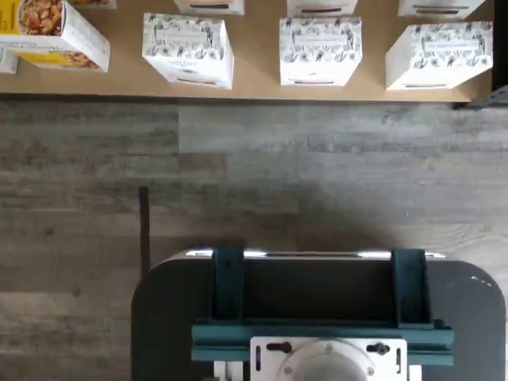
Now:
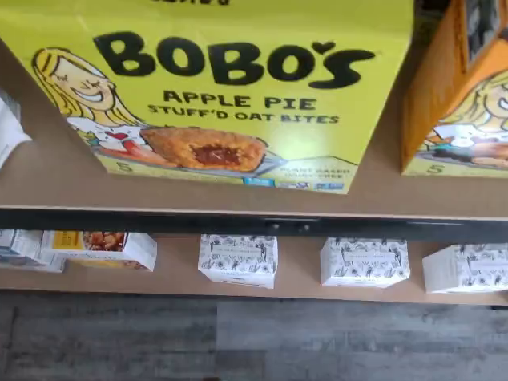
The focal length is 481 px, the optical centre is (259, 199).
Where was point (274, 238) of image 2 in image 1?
[221, 22]
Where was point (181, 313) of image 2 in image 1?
[142, 118]
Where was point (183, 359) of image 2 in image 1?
[147, 162]
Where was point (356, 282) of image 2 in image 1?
[310, 76]
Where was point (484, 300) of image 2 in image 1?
[444, 97]
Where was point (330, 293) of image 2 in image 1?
[288, 94]
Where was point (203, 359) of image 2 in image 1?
[167, 161]
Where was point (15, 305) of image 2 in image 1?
out of view
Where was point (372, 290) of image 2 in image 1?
[330, 89]
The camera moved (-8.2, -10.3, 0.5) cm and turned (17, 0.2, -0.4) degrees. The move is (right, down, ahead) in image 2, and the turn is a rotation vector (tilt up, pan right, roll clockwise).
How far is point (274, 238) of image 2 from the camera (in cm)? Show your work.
Same point in image 1: (221, 22)
Lens distortion: small
Without the rotation = (221, 22) rotated by (-17, -0.2, 0.4) degrees = (222, 172)
Disparity in y = 172 - 238 = -66 px
Pixels from centre = 172 - 199 = -27 px
Depth = (focal length * move down - pixels from centre * move ahead) / disparity = (481 * (-10.3) - (-27) * 0.5) / (-66) = (-4954.3 - (-13.5)) / (-66) = -4940.8 / (-66) = 74.9 cm
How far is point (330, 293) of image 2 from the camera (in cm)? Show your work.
Same point in image 1: (288, 94)
Lens distortion: small
Without the rotation = (288, 94) rotated by (-17, -0.2, 0.4) degrees = (286, 239)
Disparity in y = 239 - 293 = -54 px
Pixels from centre = 239 - 199 = 40 px
Depth = (focal length * move down - pixels from centre * move ahead) / disparity = (481 * (-10.3) - 40 * 0.5) / (-54) = (-4954.3 - 20) / (-54) = -4974.3 / (-54) = 92.1 cm
